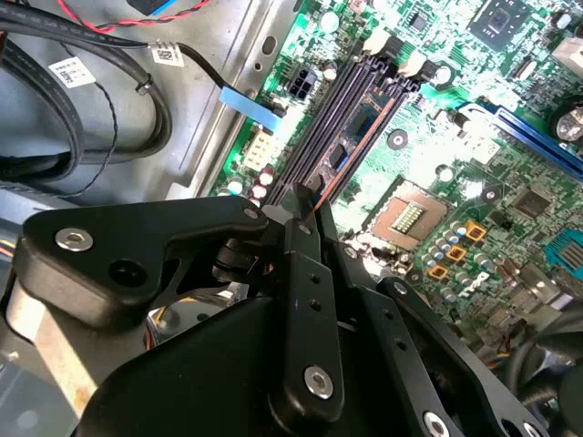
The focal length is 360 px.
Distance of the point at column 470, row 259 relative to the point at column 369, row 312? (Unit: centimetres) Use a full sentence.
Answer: From the point at column 369, row 312 to the point at column 470, row 259 it is 19.7 centimeters.
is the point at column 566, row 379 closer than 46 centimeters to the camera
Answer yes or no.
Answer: yes
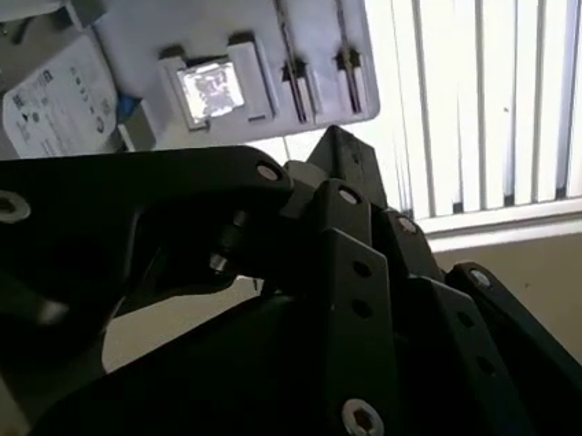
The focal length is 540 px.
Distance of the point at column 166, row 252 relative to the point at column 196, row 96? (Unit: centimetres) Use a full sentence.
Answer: From the point at column 196, row 96 to the point at column 166, row 252 it is 27.5 centimeters.
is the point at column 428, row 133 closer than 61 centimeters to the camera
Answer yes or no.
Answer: yes
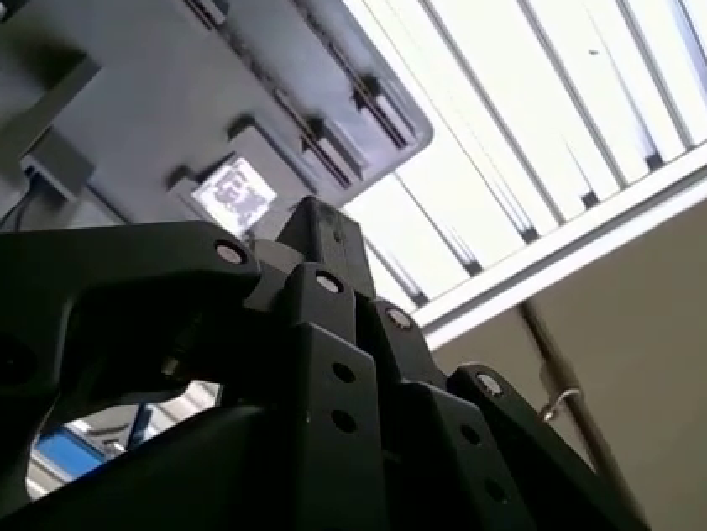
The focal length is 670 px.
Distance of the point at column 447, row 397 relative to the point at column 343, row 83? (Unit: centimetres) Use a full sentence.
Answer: From the point at column 343, row 83 to the point at column 447, row 397 it is 27.1 centimeters.
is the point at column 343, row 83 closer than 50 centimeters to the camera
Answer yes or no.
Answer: yes
